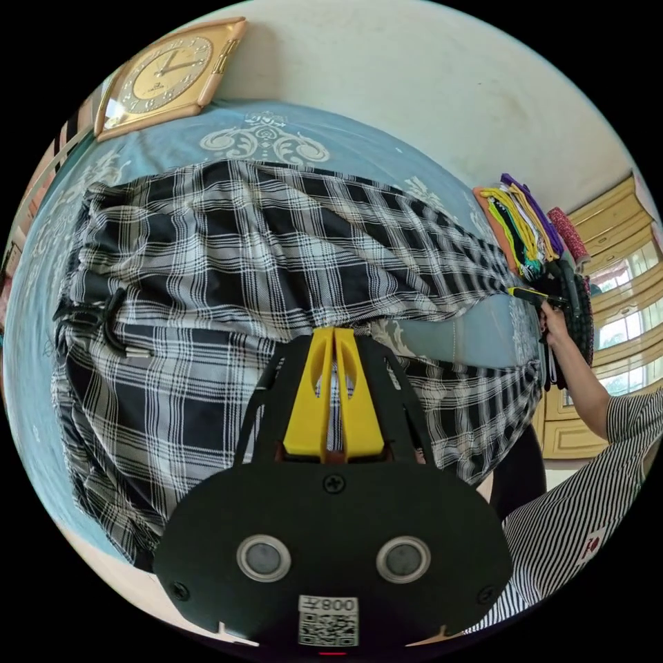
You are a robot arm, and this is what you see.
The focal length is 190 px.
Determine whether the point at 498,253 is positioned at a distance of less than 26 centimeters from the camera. No.
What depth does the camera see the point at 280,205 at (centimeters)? 23.7 centimeters.
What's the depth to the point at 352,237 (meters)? 0.268 meters.
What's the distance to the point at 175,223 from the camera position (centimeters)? 17.4 centimeters.
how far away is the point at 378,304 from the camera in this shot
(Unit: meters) 0.259 meters.
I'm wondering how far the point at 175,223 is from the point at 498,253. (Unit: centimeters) 98.1 centimeters.
